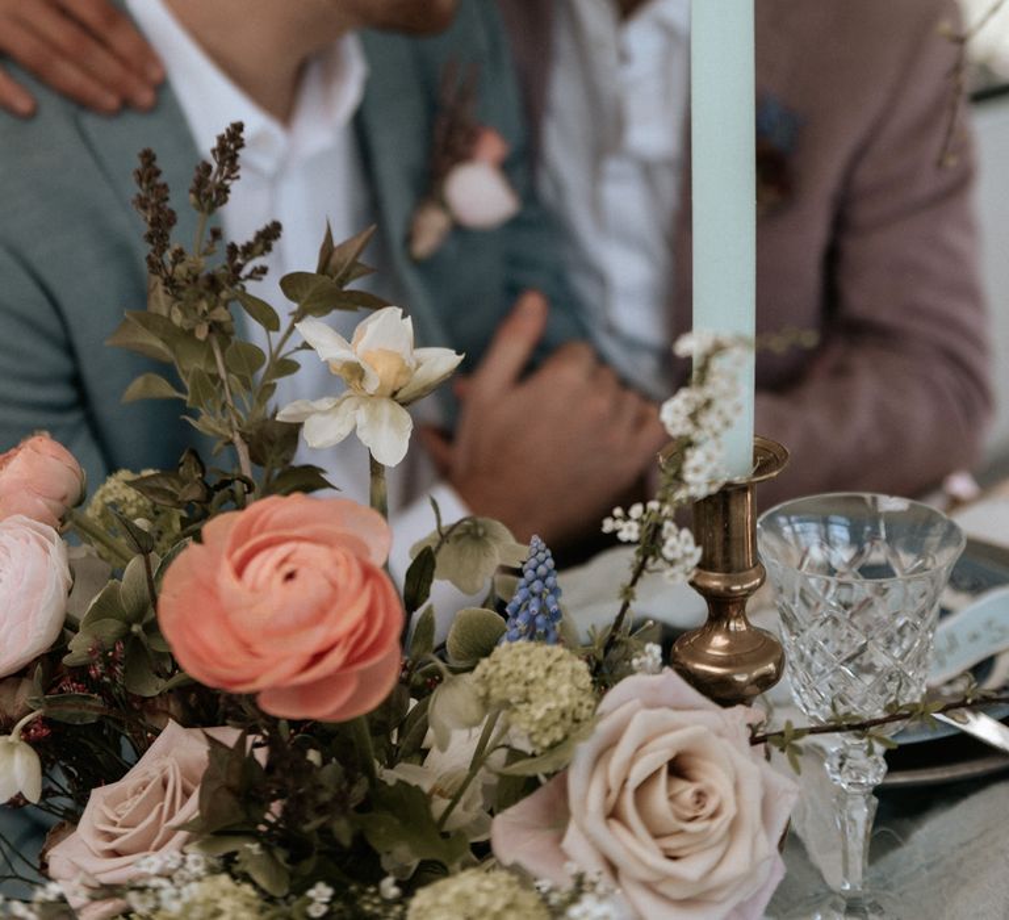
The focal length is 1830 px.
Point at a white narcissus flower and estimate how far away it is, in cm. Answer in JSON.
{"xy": [371, 384], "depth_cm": 68.8}
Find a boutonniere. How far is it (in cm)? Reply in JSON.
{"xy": [461, 171], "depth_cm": 118.7}
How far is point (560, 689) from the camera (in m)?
0.636
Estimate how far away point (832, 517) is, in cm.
84.9
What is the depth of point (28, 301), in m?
0.967
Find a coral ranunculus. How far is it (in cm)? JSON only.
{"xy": [289, 606], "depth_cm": 60.9}
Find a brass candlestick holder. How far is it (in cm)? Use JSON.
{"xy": [728, 592], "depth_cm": 74.3}
